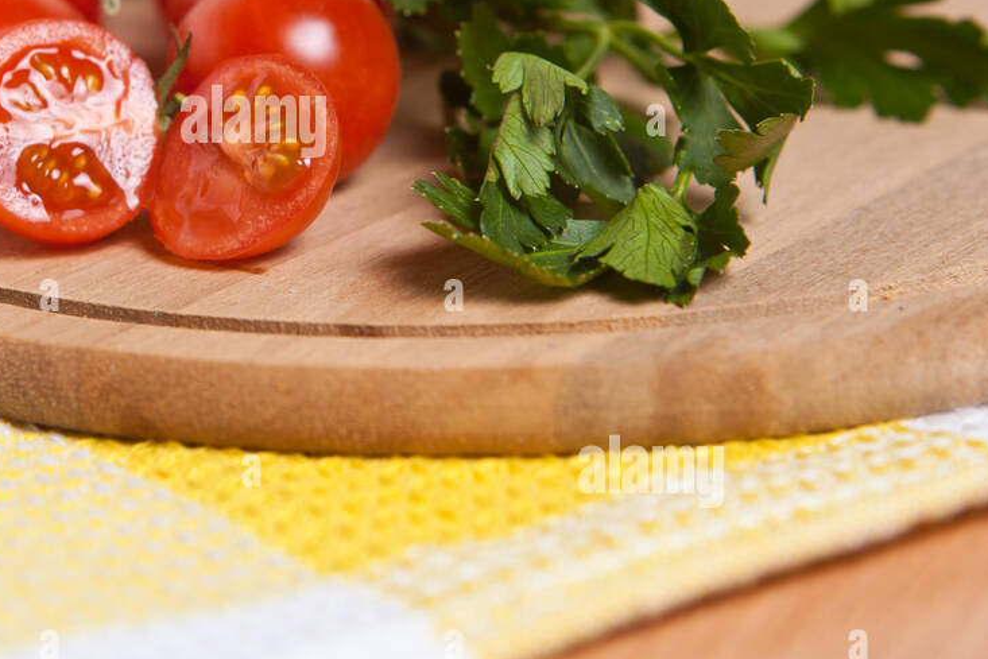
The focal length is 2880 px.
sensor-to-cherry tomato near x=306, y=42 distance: 16.4 inches
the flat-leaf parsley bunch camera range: 16.0 inches
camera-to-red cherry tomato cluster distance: 16.0 inches
